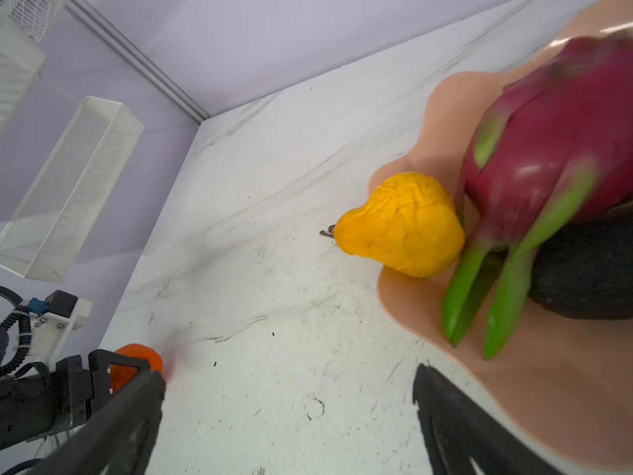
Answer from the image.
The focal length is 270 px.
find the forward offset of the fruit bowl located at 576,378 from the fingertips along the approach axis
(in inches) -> 1.4 inches.
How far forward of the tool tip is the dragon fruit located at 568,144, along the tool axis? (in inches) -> 3.2 inches.
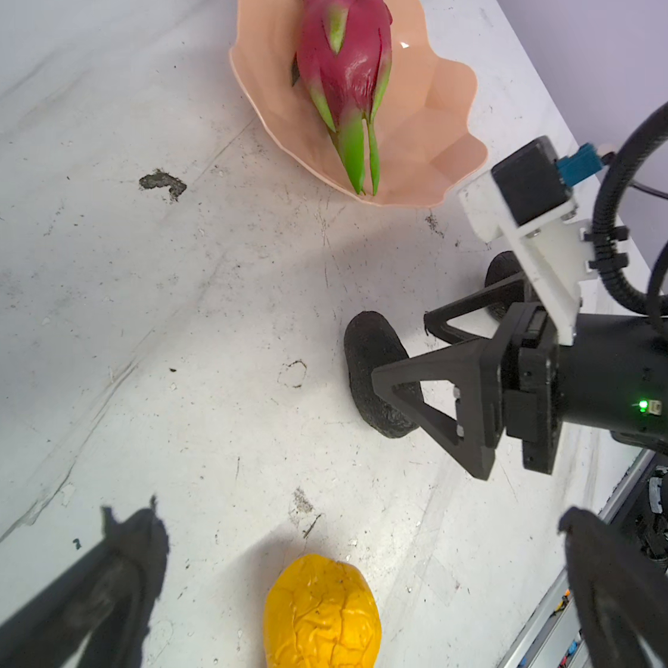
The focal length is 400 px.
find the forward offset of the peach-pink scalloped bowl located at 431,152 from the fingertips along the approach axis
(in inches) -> 14.4 inches.
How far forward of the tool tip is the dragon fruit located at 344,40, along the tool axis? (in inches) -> 12.2 inches.
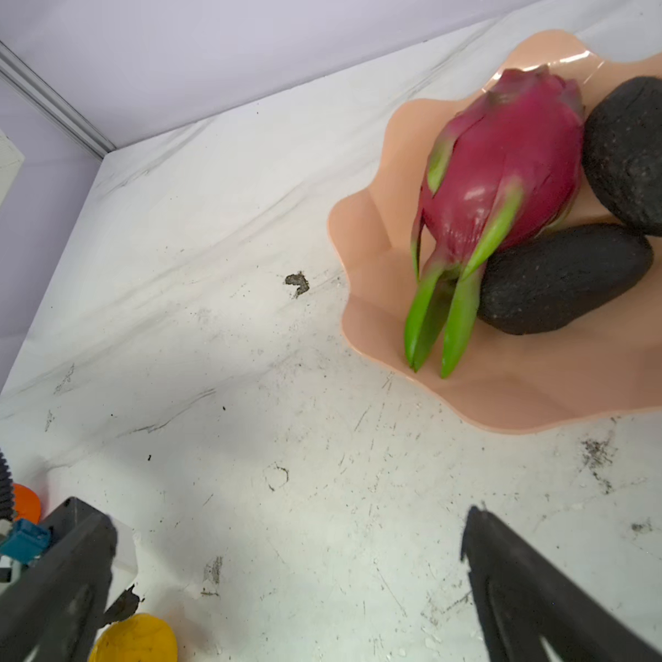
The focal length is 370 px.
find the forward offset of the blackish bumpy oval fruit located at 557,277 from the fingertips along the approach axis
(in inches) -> 5.5 inches.
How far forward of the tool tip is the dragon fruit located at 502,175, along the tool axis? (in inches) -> 6.4 inches.
